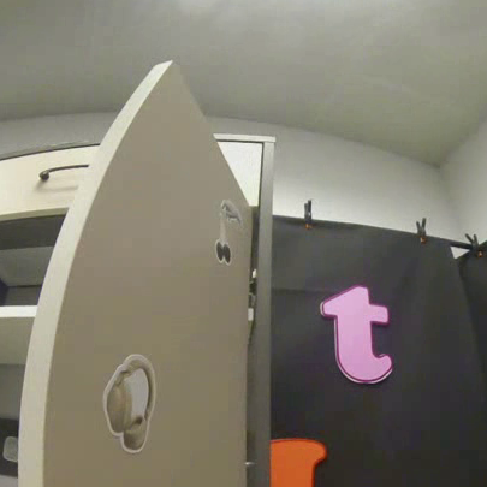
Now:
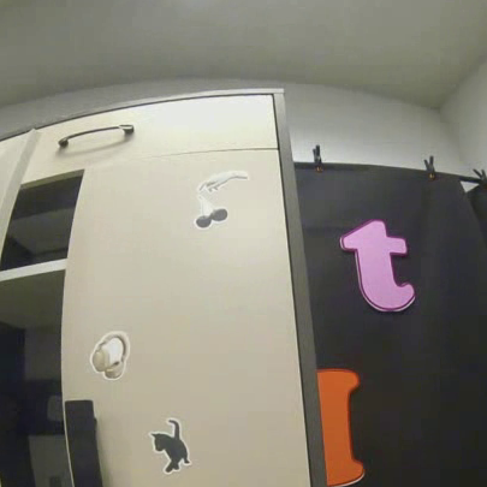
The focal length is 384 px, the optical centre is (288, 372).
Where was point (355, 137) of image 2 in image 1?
[349, 194]
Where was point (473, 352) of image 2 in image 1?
[447, 427]
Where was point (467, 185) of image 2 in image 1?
[457, 251]
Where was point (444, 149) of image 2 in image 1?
[438, 212]
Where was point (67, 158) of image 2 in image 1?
[47, 193]
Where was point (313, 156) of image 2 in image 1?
[303, 212]
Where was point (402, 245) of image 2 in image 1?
[383, 314]
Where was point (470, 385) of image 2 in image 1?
[442, 460]
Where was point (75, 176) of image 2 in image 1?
[54, 213]
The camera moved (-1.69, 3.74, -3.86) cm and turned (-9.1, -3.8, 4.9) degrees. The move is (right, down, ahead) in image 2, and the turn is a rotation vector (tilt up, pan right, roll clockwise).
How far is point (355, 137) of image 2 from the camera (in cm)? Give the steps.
Same point in image 1: (349, 194)
Lens distortion: too large to triangulate
Estimated depth ≈ 174.8 cm
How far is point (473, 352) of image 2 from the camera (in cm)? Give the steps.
Same point in image 1: (447, 427)
Lens distortion: too large to triangulate
Estimated depth ≈ 101.0 cm
